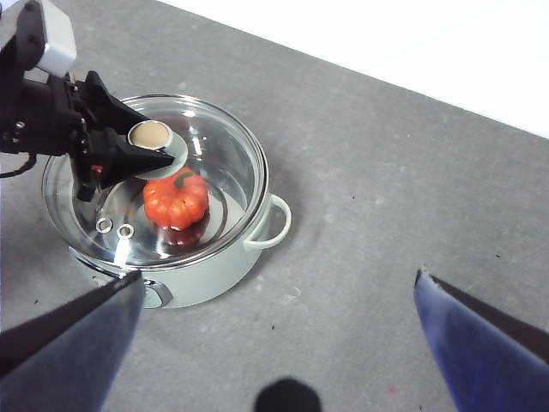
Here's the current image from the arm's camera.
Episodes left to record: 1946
Input: closer to camera: the point at (280, 56) or the pumpkin seen at (176, 200)? Answer in a sentence.
Output: Pretty sure it's the pumpkin seen at (176, 200).
Input: Could you check which is nearer to the camera, the point at (345, 252) or the point at (418, 378)? Tell me briefly.
Output: The point at (418, 378), it seems.
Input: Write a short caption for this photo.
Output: A small orange-red pumpkin and a cup sit with a pale pot on a grey surface as a robot arm reaches in.
Input: does the point at (135, 69) sit closer to the lens than the point at (54, 124) does
Answer yes or no.
Output: No
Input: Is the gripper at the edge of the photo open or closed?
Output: The gripper is open, with its two fingers spread wide apart.
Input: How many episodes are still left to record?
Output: There are 1946 episodes left to record.
Input: please estimate depth for the point at (45, 346)
Tell me briefly.
Output: Roughly 8.0 centimeters.
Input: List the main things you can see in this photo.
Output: Pot, glass lid, small pumpkin, cup, black robot gripper, grey surface
